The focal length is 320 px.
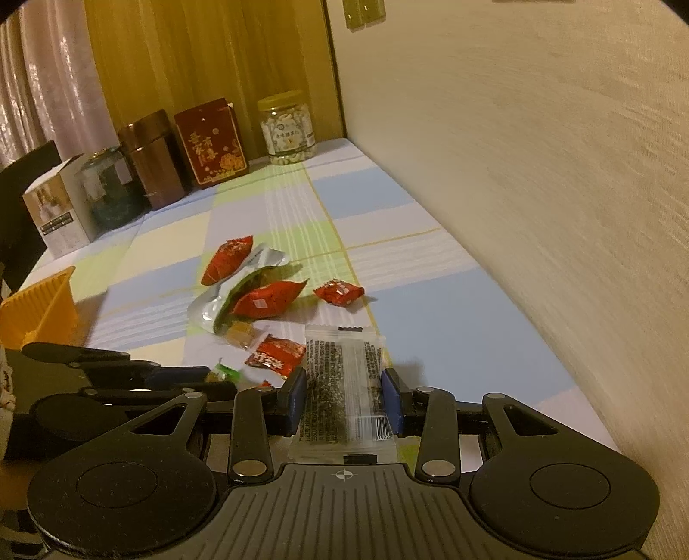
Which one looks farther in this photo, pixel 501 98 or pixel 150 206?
pixel 150 206

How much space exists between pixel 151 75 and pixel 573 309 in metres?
0.799

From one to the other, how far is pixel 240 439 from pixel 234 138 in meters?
0.620

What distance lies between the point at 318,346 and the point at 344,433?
0.148 ft

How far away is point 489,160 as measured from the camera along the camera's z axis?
0.783 ft

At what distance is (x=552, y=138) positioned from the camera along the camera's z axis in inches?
6.20

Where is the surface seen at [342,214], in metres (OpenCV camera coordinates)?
(0.000, -0.109, 0.414)

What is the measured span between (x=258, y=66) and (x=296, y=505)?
2.415 feet

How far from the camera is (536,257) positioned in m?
0.218

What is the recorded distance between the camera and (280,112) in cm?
53.4

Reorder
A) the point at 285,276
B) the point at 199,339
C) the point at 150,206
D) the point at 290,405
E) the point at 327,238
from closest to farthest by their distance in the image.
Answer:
1. the point at 290,405
2. the point at 199,339
3. the point at 285,276
4. the point at 327,238
5. the point at 150,206

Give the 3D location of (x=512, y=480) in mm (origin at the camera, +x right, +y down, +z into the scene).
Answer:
(33, 36, 49)

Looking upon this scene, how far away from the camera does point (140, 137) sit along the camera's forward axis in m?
0.480

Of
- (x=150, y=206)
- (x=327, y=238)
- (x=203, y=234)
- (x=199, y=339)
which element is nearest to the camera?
(x=199, y=339)

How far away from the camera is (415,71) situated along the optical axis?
0.295m

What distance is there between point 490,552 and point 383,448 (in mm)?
91

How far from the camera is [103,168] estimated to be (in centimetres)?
48.2

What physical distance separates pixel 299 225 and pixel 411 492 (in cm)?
38.9

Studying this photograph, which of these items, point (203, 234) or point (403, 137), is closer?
point (403, 137)

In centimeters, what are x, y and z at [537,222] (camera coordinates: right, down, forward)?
(14.5, -5.6, 20.5)

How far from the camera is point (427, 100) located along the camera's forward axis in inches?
11.73

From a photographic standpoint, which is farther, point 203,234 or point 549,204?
point 203,234

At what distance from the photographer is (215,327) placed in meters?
0.277
